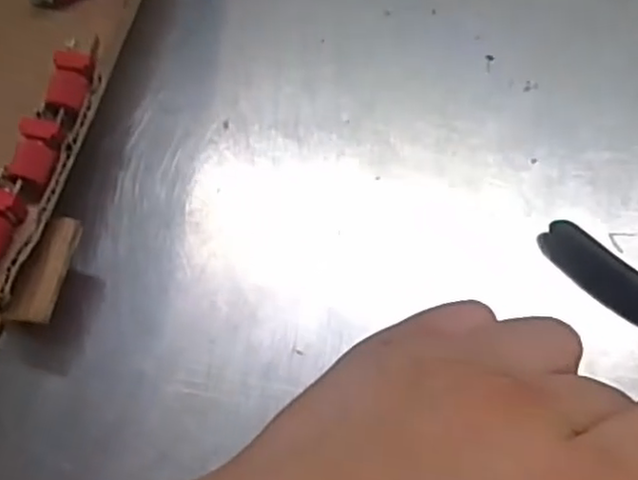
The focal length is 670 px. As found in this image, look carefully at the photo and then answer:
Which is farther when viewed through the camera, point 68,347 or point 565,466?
point 68,347

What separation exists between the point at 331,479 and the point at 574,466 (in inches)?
2.07

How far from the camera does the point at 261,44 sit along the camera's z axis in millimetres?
351

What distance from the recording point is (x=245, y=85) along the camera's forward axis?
34.3 centimetres

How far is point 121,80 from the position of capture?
267 mm

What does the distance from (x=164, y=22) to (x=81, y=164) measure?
86mm

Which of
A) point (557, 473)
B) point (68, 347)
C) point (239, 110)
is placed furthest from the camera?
point (239, 110)

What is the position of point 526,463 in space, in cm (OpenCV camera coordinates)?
(4.4, 4.8, 15.2)

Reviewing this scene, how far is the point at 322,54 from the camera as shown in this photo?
0.377 m

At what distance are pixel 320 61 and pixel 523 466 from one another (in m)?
0.274

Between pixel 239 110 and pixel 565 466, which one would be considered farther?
pixel 239 110

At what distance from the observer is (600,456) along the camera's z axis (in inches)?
6.05

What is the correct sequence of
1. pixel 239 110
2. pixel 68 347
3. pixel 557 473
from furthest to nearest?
pixel 239 110, pixel 68 347, pixel 557 473

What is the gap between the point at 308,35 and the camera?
368 mm

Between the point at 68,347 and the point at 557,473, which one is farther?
the point at 68,347

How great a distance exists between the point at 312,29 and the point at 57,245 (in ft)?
0.712

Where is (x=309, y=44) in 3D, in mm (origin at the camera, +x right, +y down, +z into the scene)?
(-6, -109, 370)

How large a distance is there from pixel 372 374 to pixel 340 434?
19 mm

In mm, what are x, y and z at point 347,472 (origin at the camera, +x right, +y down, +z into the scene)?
(6, 53, 159)

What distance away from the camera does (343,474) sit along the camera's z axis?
0.159 metres

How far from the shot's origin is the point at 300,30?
0.365m

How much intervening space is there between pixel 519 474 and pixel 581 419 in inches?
0.96

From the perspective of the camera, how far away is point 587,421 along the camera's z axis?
0.164 m
